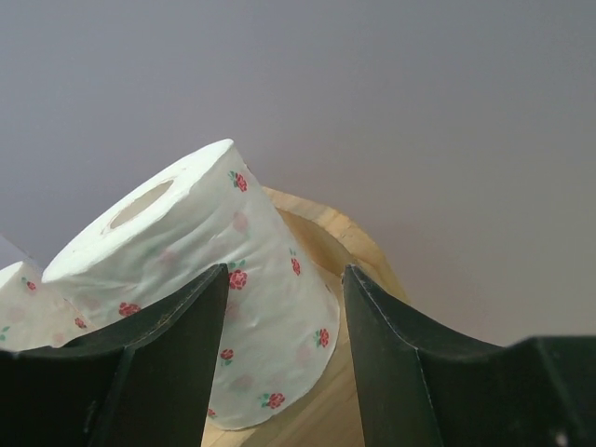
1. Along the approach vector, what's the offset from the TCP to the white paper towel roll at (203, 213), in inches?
0.3 inches
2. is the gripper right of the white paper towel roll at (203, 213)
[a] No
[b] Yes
[b] Yes
